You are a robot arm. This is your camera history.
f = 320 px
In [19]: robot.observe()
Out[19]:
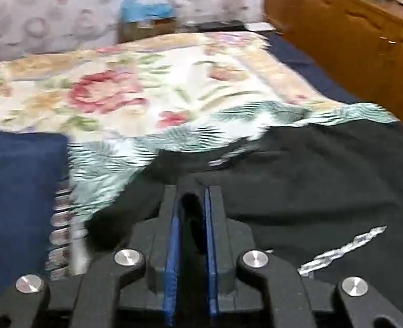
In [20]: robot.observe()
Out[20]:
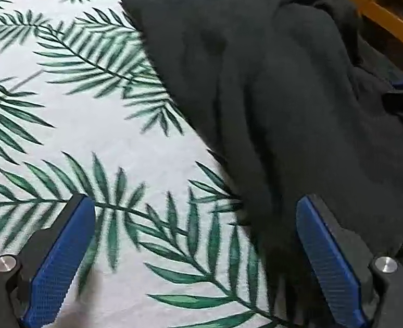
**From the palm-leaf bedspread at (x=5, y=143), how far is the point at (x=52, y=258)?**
The estimated distance from the point at (x=52, y=258) to the palm-leaf bedspread at (x=5, y=143) is 12.5 cm.

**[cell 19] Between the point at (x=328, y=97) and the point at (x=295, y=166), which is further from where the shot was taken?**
Seen from the camera, of the point at (x=295, y=166) and the point at (x=328, y=97) the further one is the point at (x=328, y=97).

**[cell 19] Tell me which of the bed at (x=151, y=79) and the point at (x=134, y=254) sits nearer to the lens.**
The nearer to the camera, of the bed at (x=151, y=79) and the point at (x=134, y=254), is the point at (x=134, y=254).

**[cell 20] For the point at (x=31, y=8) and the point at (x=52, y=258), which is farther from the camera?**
For the point at (x=31, y=8) versus the point at (x=52, y=258), the deeper object is the point at (x=31, y=8).

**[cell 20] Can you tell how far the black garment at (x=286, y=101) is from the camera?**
The camera depth at the black garment at (x=286, y=101) is 17.6 cm.

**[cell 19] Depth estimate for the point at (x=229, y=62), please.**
The camera is separated from the point at (x=229, y=62) by 116.0 cm.

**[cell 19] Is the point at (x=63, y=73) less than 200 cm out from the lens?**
yes

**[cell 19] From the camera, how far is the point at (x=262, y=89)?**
The picture puts the point at (x=262, y=89) at a depth of 102.9 cm.

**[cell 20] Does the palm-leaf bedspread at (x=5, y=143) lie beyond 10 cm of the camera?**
yes

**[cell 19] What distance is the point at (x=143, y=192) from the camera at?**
By my estimate, the point at (x=143, y=192) is 34.6 cm from the camera.

